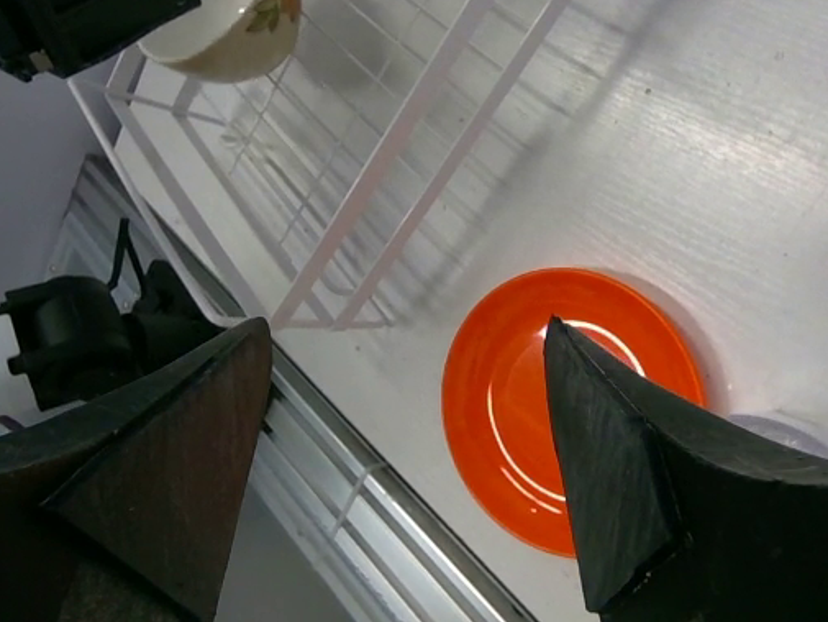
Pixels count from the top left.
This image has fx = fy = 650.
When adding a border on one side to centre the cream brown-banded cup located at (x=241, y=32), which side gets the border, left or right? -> left
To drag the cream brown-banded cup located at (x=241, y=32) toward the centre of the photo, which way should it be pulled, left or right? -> right
